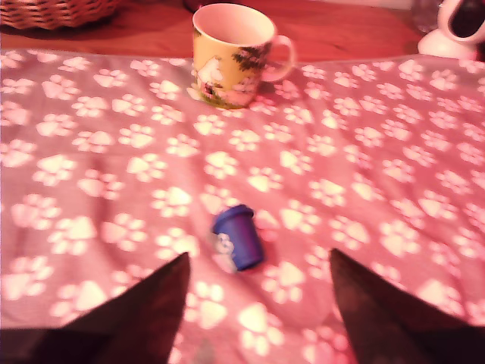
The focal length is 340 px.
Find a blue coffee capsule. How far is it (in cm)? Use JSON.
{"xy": [239, 236], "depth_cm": 25.0}
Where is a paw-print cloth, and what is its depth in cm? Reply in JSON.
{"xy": [378, 189], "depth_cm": 33.2}
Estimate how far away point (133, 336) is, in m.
0.08
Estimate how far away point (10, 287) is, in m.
0.23
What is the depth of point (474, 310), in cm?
26.7
